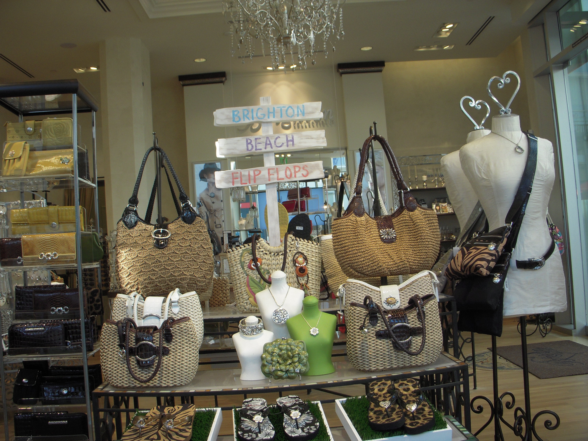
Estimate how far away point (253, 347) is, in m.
2.107
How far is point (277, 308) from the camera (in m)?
2.230
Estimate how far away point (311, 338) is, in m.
2.130
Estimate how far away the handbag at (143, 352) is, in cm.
216.0
